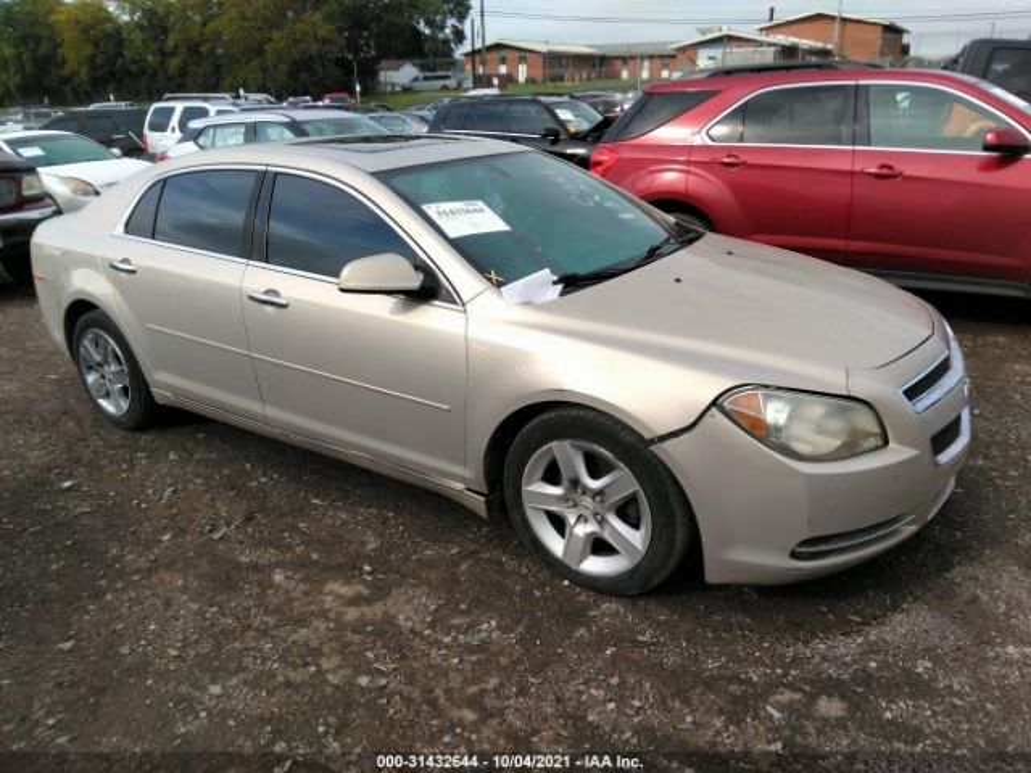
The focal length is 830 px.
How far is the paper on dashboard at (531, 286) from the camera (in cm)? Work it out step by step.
Edge pixels: (504, 298), (557, 276)
Physical size ≈ 20.9 cm
Apparent size = √((557 − 504)² + (298 − 276)²) = 57 px
Depth = focal length × physical size / apparent size = 830 × 20.9 / 57 = 304.3 cm
